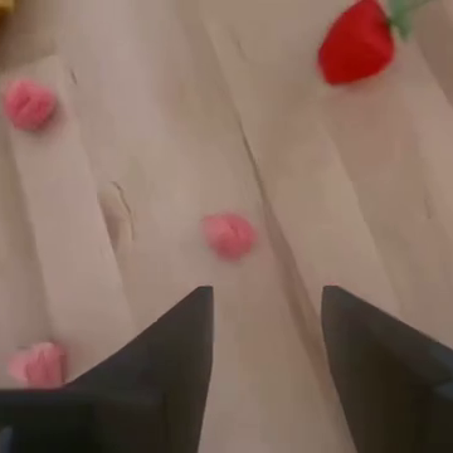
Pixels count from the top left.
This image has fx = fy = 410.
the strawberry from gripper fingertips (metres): 0.164
